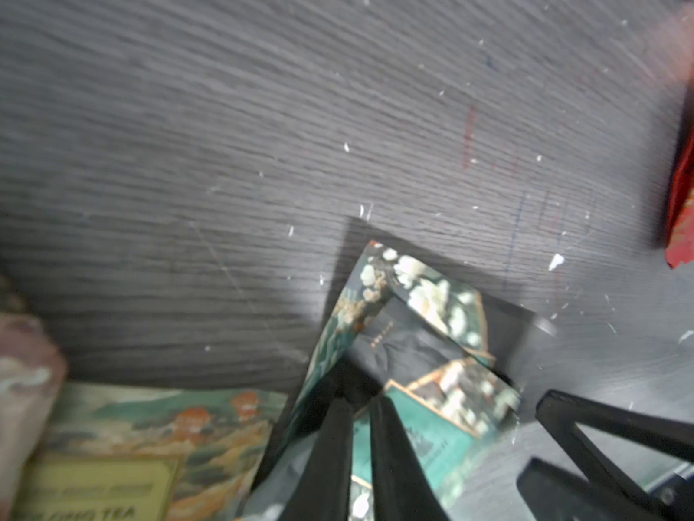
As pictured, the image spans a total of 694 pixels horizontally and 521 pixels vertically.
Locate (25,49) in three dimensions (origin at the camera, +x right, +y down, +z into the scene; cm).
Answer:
(-5.4, -3.3, 4.9)

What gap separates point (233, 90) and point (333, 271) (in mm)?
48

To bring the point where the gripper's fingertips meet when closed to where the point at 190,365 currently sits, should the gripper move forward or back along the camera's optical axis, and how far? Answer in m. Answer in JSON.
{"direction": "back", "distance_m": 0.023}

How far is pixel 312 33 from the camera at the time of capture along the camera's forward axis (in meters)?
0.067

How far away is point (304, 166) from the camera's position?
7.4 cm

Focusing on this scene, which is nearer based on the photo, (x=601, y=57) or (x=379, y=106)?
(x=379, y=106)

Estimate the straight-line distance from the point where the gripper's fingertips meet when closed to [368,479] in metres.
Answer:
0.022

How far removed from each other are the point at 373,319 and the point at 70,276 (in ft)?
0.231

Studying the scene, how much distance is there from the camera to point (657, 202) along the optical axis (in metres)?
0.166

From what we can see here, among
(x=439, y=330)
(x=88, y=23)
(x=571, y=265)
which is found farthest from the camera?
(x=571, y=265)

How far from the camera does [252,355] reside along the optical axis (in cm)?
8.0

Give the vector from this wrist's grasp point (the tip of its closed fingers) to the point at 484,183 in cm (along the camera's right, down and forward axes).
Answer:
(4.7, -7.4, 0.6)

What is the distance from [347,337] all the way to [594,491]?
0.317 feet

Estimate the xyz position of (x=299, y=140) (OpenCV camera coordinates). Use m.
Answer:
(-0.012, -0.028, 0.072)

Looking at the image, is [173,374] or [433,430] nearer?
[173,374]

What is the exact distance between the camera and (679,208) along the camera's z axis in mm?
167

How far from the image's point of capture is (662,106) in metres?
0.143

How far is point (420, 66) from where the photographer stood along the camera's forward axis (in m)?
0.081

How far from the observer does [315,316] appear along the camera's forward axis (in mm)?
86

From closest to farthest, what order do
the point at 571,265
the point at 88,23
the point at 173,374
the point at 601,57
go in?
the point at 88,23 < the point at 173,374 < the point at 601,57 < the point at 571,265

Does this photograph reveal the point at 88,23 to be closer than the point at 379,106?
Yes

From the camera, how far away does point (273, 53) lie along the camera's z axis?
0.212ft

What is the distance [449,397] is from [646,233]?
0.172 meters

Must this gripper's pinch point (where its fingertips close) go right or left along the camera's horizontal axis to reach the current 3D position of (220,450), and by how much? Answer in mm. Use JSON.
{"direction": "left", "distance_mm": 35}

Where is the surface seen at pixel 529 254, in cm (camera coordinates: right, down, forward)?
(7.8, -0.2, 12.3)

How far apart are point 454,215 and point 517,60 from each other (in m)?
0.053
